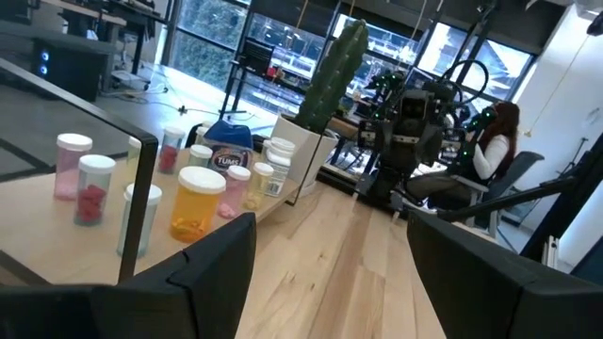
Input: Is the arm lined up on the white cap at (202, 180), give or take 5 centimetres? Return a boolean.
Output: False
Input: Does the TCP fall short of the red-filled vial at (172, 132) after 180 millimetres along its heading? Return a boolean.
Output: True
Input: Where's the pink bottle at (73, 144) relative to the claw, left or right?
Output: left
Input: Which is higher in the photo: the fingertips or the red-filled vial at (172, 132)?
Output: The red-filled vial at (172, 132)
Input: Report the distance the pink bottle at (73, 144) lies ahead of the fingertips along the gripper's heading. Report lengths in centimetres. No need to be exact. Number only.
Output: 17
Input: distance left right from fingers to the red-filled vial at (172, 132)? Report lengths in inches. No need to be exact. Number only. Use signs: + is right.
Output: -7
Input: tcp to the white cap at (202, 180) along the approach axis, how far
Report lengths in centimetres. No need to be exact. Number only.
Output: 18
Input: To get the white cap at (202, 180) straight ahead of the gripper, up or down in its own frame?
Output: down
